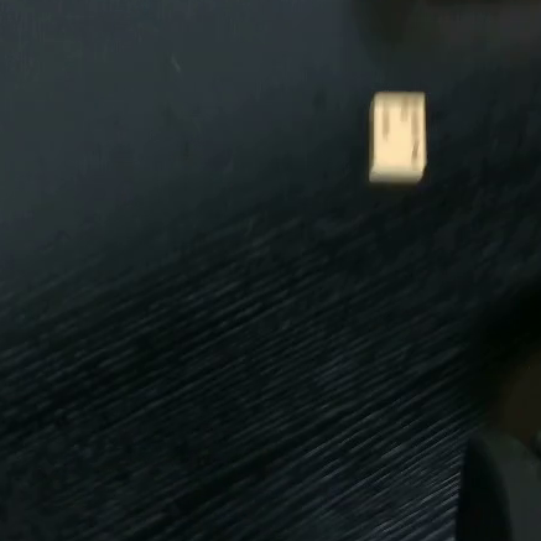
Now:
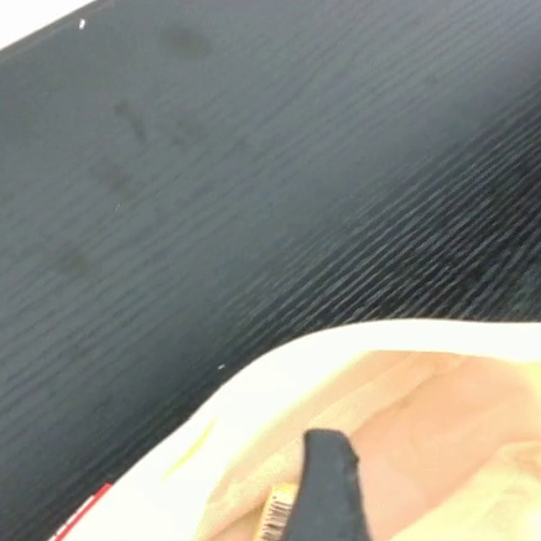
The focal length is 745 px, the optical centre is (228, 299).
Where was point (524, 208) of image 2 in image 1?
out of view
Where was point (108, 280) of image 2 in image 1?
out of view
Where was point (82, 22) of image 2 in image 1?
out of view
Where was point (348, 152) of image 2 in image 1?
out of view
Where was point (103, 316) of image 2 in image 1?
out of view
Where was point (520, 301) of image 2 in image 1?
out of view
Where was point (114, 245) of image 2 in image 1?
out of view
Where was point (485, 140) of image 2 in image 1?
out of view
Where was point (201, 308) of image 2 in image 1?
out of view
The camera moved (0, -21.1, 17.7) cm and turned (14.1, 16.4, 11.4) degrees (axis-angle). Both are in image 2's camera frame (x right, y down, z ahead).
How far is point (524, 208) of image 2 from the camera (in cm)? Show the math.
In image 1: out of view, so can't triangulate
Estimated depth ≈ 35.5 cm
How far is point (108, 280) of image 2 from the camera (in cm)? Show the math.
In image 1: out of view, so can't triangulate
Estimated depth ≈ 29.4 cm
